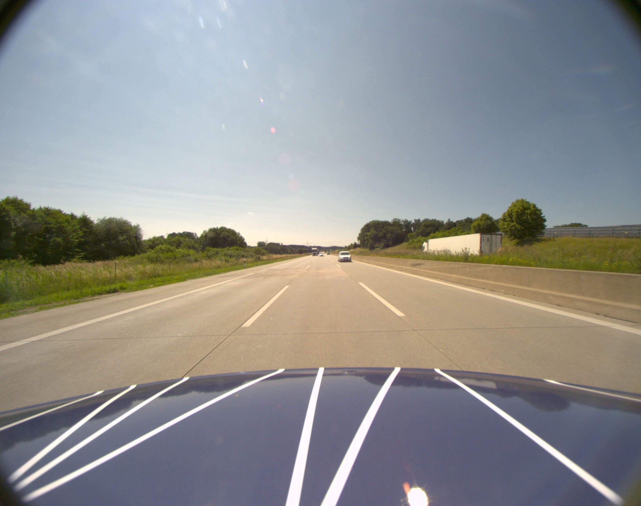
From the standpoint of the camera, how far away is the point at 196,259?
36862 mm

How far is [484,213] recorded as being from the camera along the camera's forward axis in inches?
2010

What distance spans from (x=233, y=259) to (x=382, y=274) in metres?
29.3

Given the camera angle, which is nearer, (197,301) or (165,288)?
(197,301)

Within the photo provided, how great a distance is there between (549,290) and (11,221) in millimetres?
74754

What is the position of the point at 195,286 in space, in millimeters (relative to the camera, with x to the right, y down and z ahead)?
(-6869, 1702, 12236)

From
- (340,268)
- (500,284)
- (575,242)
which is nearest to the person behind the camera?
(500,284)

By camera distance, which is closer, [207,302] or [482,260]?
[207,302]

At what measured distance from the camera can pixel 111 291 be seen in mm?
10842

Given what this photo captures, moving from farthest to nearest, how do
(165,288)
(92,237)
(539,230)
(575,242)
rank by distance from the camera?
(92,237)
(539,230)
(575,242)
(165,288)

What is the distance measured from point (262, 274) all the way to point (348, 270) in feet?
23.7

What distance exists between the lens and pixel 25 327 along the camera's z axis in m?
5.71

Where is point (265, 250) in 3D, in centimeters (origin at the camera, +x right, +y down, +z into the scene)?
(-1782, -163, 7181)

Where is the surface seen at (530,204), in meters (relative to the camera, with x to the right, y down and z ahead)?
(36.00, -8.71, 38.84)

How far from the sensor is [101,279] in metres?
13.1

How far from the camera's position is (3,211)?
4244 cm

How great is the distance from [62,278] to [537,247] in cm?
5237

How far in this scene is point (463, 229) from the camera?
5815 cm

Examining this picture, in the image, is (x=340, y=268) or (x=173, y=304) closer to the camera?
(x=173, y=304)

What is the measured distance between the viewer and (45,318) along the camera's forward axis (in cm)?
657

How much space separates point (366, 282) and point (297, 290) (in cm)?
397

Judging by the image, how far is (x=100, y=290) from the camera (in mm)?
11868

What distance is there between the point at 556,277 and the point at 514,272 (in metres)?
1.30
